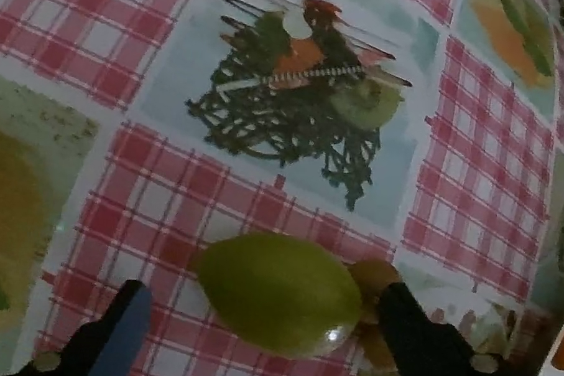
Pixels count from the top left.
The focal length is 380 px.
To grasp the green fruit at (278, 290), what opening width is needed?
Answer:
The true width of the green fruit at (278, 290) is 1.4 inches.
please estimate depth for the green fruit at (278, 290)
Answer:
The distance from the camera to the green fruit at (278, 290) comes out to 4.2 inches.
